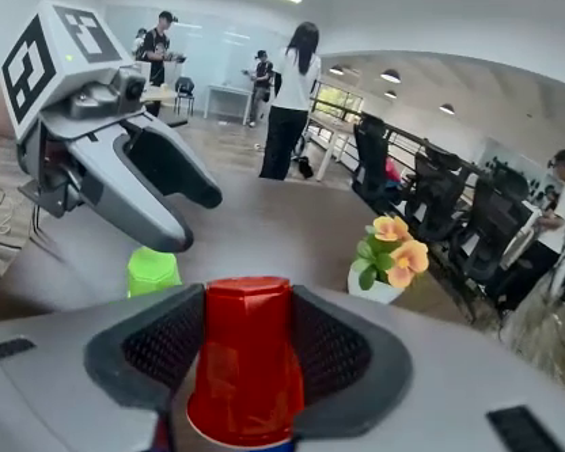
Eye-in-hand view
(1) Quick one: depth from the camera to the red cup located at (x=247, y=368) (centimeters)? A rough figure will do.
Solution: 10 cm
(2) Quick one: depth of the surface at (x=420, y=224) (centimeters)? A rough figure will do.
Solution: 163 cm
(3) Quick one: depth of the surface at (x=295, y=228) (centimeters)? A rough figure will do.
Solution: 45 cm
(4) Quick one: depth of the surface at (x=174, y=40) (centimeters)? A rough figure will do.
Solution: 272 cm
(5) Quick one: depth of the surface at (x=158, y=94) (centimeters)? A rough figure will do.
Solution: 140 cm
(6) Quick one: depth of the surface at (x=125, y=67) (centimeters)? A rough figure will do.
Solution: 10 cm
